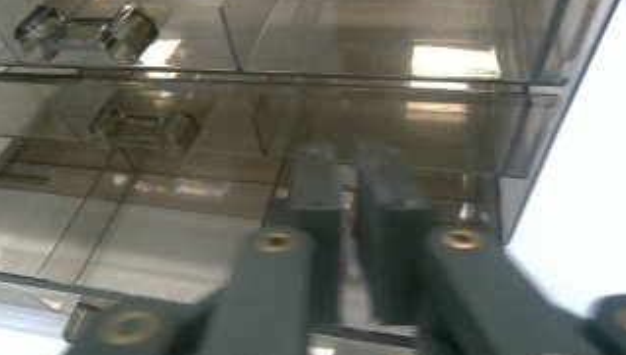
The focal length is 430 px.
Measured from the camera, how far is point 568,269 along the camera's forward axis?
14.4 cm

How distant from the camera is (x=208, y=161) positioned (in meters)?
0.191

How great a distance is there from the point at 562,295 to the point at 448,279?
9.9 centimetres

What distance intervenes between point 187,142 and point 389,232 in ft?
0.250

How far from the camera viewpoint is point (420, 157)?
111 mm

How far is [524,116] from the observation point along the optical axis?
107 mm

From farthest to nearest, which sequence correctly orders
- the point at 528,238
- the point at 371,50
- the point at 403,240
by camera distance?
the point at 528,238 > the point at 371,50 > the point at 403,240

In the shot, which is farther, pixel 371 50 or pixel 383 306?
pixel 371 50

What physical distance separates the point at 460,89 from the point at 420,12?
22 millimetres

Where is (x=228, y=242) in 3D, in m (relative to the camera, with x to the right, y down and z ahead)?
(-0.033, 0.025, 0.165)

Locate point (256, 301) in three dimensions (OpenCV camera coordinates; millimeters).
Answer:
(-8, 18, 61)

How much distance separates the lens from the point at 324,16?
0.330 feet

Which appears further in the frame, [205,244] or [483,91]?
[205,244]

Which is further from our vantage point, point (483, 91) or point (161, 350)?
point (483, 91)

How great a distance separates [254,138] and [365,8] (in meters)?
0.054

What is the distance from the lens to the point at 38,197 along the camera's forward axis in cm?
19.0

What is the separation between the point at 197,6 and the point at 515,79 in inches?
3.06

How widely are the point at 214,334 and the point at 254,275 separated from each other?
13 millimetres

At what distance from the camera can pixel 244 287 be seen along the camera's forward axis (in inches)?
2.52

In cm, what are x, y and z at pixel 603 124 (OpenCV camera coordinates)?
(12.5, -2.3, 18.3)

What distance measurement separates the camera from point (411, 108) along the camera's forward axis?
107 mm

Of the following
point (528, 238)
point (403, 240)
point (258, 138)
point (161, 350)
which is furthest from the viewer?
point (528, 238)

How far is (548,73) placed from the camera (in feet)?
0.320
